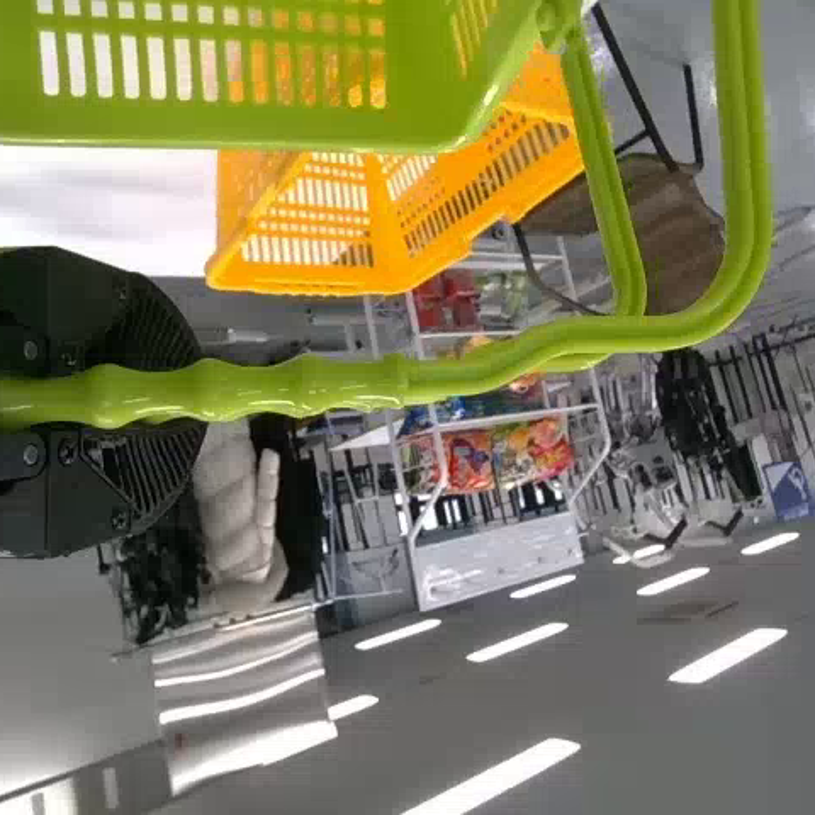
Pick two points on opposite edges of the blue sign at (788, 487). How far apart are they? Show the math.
True size ≈ 55.3 cm
Edge pixels: (782, 462), (797, 518)
Size in the image = √((797 - 782)² + (518 - 462)²) = 58 px
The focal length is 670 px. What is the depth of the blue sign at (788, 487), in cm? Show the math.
Distance = focal length × true size / size in the image = 670 × 55.3 / 58 = 638.8 cm
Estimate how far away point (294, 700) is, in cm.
413.0
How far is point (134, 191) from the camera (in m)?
0.880
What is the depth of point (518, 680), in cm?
568.3
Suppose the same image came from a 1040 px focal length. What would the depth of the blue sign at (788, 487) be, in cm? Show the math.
Distance = focal length × true size / size in the image = 1040 × 55.3 / 58 = 991.6 cm
